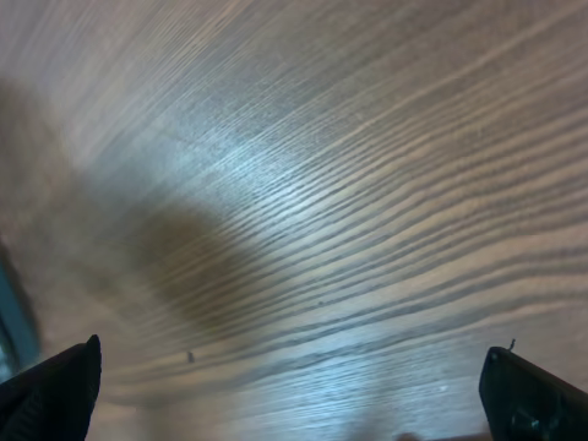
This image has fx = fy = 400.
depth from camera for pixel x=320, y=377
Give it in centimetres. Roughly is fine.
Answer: I'd estimate 32 centimetres.
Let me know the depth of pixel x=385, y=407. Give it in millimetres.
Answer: Roughly 299 millimetres.
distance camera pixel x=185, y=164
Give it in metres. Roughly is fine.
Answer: Approximately 0.35 metres.
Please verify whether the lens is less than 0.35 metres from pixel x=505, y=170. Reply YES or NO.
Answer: YES
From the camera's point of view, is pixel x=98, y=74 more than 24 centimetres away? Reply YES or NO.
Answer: YES
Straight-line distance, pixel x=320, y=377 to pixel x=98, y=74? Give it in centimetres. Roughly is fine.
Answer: It comes to 34 centimetres.
